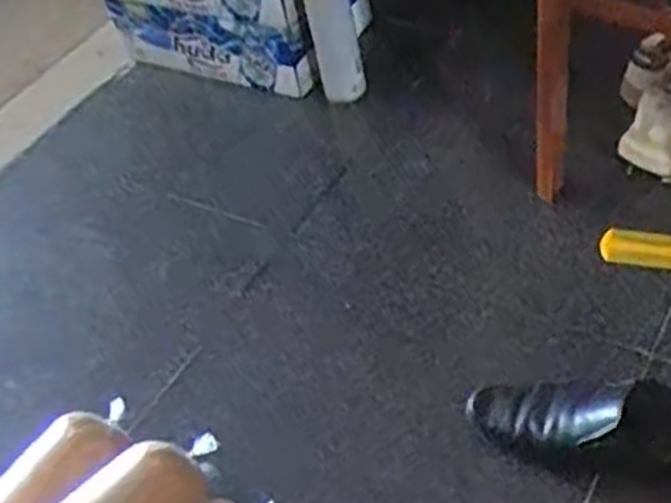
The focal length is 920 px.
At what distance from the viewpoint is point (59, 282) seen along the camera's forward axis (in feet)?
4.06

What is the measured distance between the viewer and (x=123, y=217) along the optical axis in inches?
52.38

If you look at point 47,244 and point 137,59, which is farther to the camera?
point 137,59

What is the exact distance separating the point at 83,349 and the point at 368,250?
0.38 meters

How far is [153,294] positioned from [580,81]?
0.62 metres

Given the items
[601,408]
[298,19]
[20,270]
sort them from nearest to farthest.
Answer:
1. [601,408]
2. [20,270]
3. [298,19]

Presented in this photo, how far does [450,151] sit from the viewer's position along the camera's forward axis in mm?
1291

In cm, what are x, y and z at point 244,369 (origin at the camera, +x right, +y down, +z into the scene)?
(-10.8, 14.3, 112.3)

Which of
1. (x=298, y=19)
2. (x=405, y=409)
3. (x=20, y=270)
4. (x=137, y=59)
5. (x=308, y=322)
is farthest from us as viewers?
(x=137, y=59)

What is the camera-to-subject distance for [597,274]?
1.14 meters

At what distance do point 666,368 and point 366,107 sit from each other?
775mm

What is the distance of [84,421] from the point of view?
3.254ft

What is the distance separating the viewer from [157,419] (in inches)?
43.44

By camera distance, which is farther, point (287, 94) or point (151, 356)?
point (287, 94)

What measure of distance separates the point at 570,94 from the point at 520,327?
32.5 centimetres

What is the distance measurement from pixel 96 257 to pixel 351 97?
50.8 cm

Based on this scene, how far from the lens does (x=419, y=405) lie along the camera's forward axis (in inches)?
40.78

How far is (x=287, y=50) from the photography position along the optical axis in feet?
4.89

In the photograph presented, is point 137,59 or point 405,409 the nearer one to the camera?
point 405,409

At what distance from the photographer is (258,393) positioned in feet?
3.58

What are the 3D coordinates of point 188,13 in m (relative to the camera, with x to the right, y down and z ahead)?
(-0.229, -0.378, 1.514)

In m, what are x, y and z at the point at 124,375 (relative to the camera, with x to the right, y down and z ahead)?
(-0.253, 0.151, 1.148)

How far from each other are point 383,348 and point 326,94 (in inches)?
22.73
